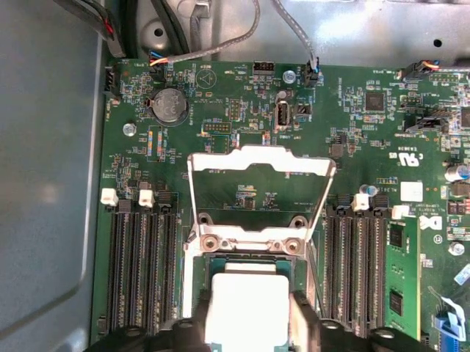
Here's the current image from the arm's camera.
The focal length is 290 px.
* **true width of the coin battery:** 21 millimeters
